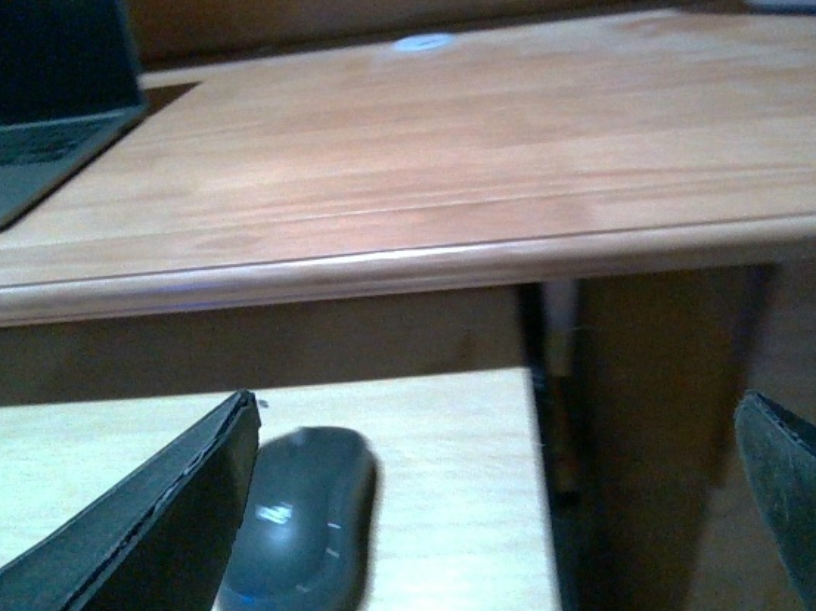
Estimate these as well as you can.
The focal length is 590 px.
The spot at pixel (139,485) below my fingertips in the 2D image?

yes

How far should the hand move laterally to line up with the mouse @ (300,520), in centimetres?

left by 6.2

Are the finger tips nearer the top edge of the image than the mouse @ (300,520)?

yes

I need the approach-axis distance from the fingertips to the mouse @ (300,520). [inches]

2.7

